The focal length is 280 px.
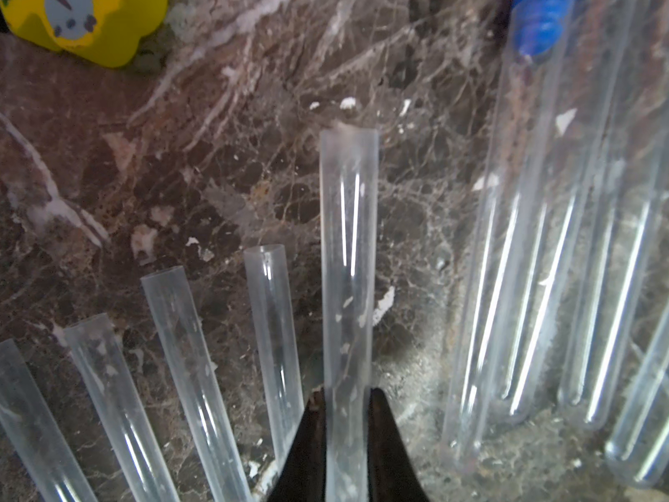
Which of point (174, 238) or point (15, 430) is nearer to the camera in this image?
point (174, 238)

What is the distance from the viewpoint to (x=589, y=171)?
0.09 metres

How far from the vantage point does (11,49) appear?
11.4 centimetres

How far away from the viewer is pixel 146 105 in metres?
0.11

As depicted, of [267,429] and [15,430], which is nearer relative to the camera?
[267,429]

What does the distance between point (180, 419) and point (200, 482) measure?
0.03m

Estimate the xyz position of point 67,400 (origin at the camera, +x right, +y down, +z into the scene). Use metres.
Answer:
(-0.135, 0.070, 0.147)

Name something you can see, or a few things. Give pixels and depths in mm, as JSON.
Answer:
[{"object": "test tubes", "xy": [347, 260], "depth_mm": 109}]

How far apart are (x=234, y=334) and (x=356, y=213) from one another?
0.07 metres

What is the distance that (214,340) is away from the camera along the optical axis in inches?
4.96

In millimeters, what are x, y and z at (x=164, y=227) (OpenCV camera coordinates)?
(-71, -9, 119)

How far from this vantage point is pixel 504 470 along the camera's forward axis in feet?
0.38

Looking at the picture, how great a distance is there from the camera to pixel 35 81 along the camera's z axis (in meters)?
0.12

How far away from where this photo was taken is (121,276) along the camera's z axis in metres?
0.13

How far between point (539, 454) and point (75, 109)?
0.23 meters

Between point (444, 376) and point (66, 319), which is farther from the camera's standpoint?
point (66, 319)

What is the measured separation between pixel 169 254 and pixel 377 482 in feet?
0.36

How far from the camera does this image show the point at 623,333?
99 millimetres
